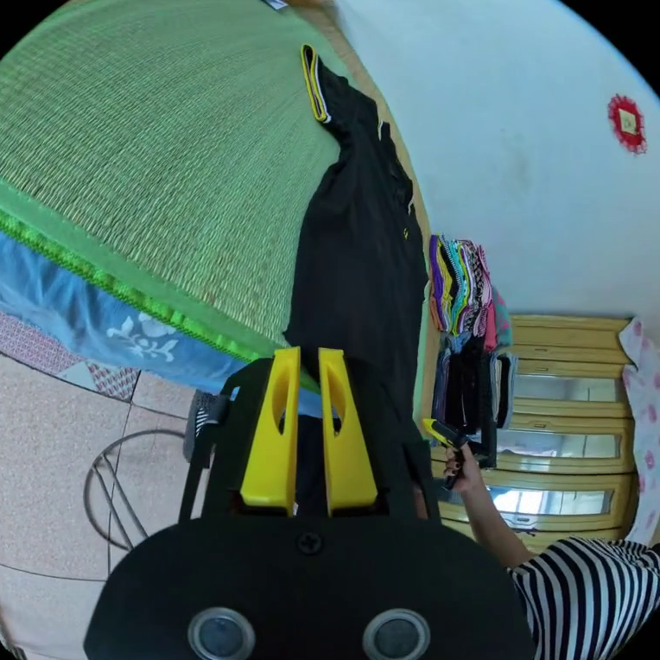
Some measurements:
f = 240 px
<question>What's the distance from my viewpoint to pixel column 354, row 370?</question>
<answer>4.2 inches.</answer>
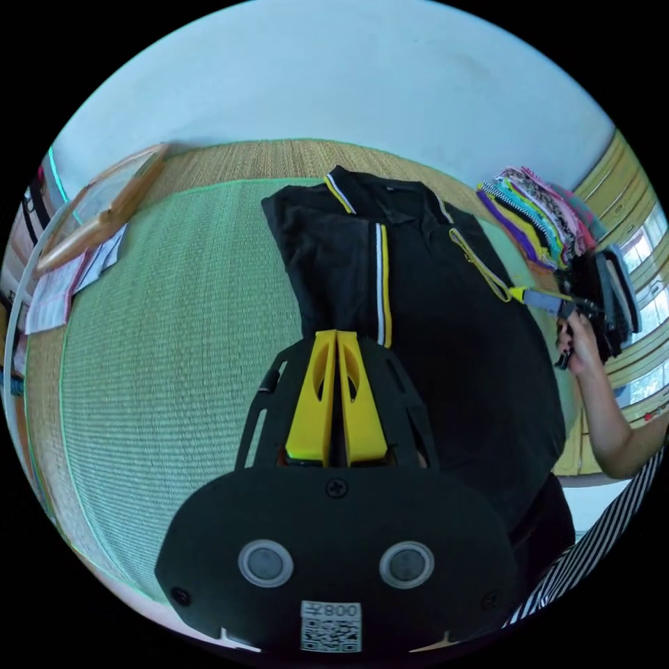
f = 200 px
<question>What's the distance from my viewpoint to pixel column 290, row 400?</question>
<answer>3.1 inches.</answer>
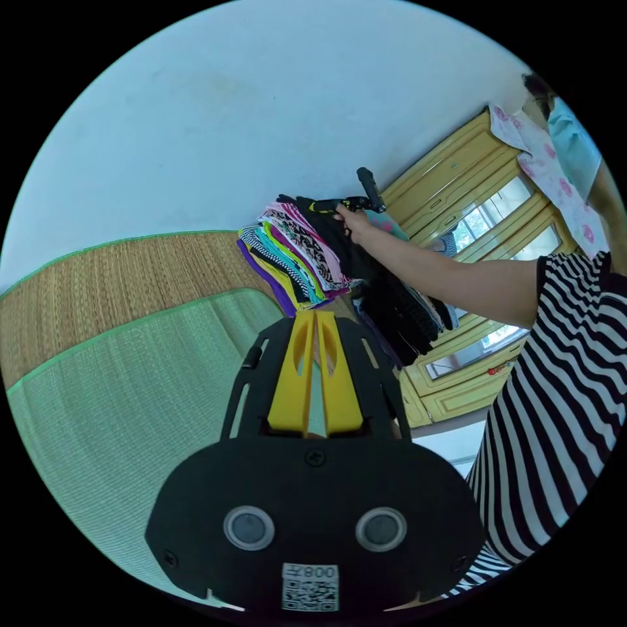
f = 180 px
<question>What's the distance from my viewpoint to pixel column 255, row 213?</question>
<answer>24.5 inches.</answer>
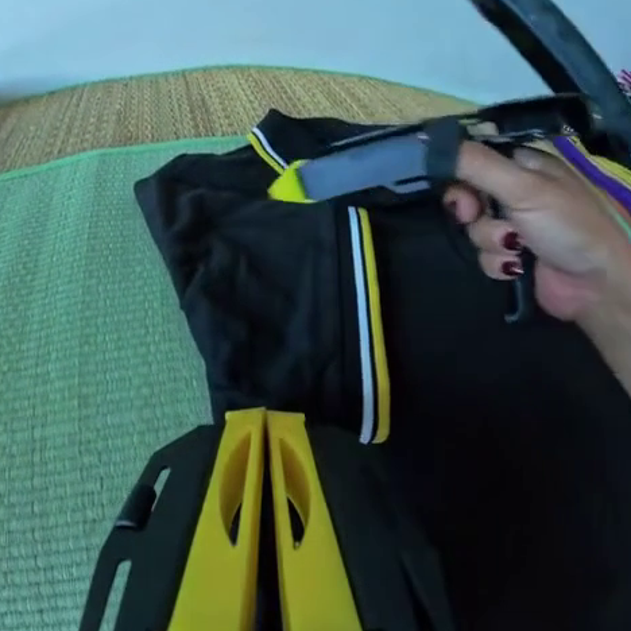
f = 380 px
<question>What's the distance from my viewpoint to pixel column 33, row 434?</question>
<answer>6.6 inches.</answer>
